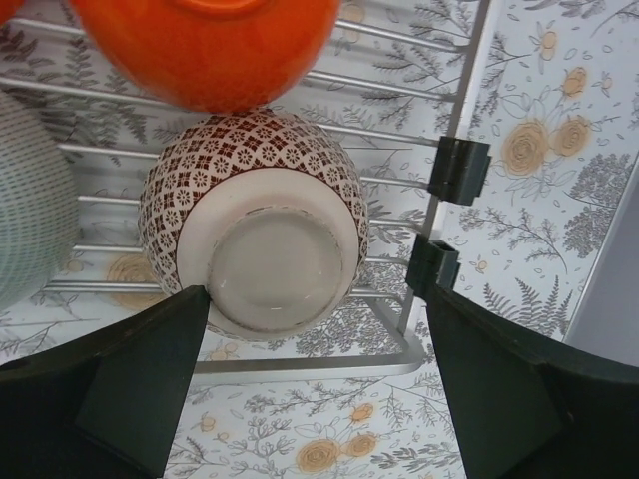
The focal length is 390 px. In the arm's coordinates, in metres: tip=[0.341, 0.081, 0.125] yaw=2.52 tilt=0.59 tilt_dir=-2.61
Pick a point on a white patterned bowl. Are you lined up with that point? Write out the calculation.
White patterned bowl: at (255, 220)
Spot straight below the gripper: (312, 287)
Error right in the picture ≈ -0.021 m
Error up in the picture ≈ 0.029 m
Picture right, in the arm's axes = (cos(yaw), sin(yaw)) = (cos(2.52), sin(2.52)) = (-0.813, 0.582)
Picture up, in the arm's axes = (-sin(yaw), cos(yaw)) = (-0.582, -0.813)
Move = error right * picture right + error up * picture up = -0.021 * (-0.813, 0.582) + 0.029 * (-0.582, -0.813) = (0.000, -0.036) m
New position = tip + move = (0.341, 0.081) + (0.000, -0.036) = (0.341, 0.045) m
Length of the move = sqrt(0.000^2 + (-0.036)^2) = 0.036 m
Lined up (within 0.02 m)? 0.036 >= 0.02, so no
